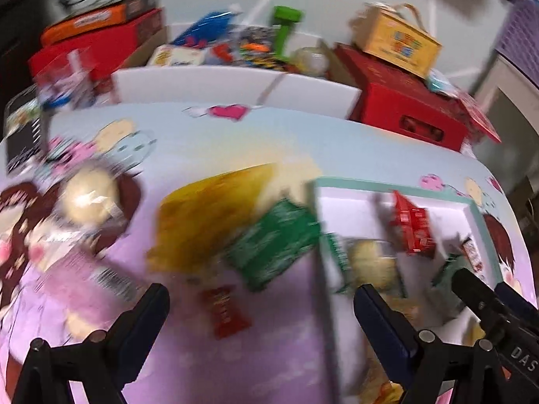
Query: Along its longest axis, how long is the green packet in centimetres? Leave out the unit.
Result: 7.5
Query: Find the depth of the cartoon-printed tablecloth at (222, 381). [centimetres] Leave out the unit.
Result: 15.3
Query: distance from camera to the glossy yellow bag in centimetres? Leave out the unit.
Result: 15.3
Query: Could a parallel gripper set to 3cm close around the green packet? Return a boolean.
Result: False
